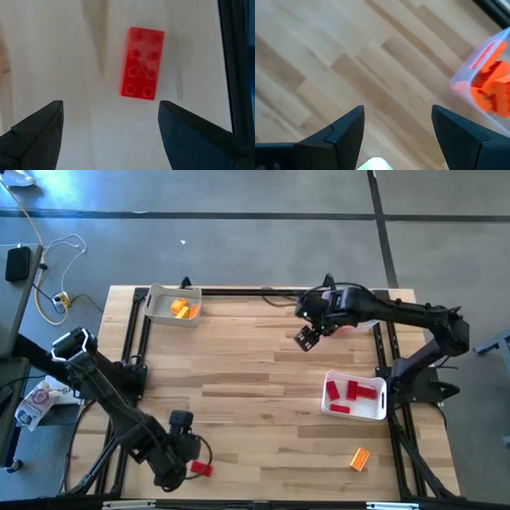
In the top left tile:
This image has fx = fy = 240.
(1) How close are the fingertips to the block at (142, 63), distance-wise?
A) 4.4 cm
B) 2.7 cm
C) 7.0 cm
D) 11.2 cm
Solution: D
